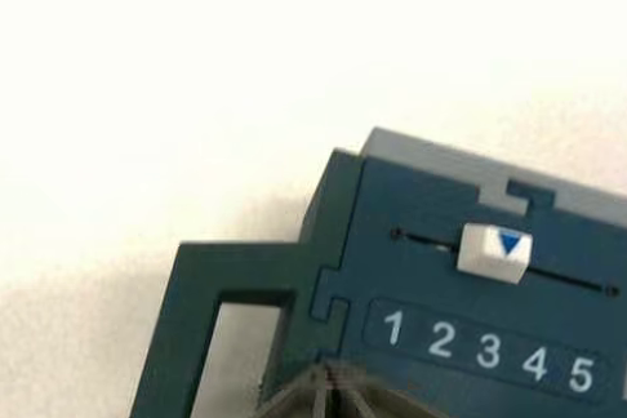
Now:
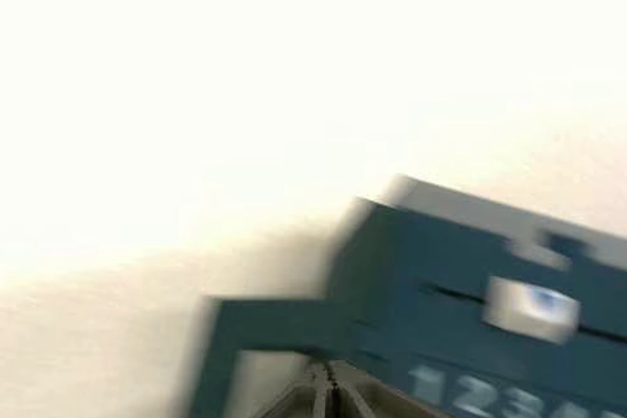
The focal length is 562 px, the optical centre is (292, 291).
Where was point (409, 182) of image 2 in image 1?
[373, 130]
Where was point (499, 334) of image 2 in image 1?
[464, 278]
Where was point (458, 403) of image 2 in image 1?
[425, 345]
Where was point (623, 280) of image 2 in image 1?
[587, 227]
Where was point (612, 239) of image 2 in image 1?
[575, 187]
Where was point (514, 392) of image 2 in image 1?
[477, 334]
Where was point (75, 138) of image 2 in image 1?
[53, 105]
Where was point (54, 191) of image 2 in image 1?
[32, 157]
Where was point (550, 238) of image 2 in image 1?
[513, 186]
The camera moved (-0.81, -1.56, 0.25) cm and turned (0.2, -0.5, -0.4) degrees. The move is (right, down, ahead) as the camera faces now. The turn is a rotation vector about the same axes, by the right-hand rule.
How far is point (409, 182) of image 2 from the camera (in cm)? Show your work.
In image 1: (373, 130)
Lens distortion: small
With the camera's turn undone = (373, 130) rotated by (-0.2, 0.5, 0.4) degrees = (379, 132)
Disparity in y = 132 - 182 = -50 px
Pixels from centre = 132 - 291 = -159 px
Depth = (focal length · move down - pixels from centre · move ahead) / disparity = (562 · (-1.56) - (-159) · 0.25) / (-50) = (-876.72 - (-39.75)) / (-50) = -836.97 / (-50) = 16.7 cm
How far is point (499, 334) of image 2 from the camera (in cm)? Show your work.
In image 1: (464, 278)
Lens distortion: small
With the camera's turn undone = (464, 278) rotated by (-0.2, 0.5, 0.4) degrees = (469, 281)
Disparity in y = 281 - 334 = -53 px
Pixels from centre = 281 - 291 = -10 px
Depth = (focal length · move down - pixels from centre · move ahead) / disparity = (562 · (-1.56) - (-10) · 0.25) / (-53) = (-876.72 - (-2.5)) / (-53) = -874.22 / (-53) = 16.5 cm
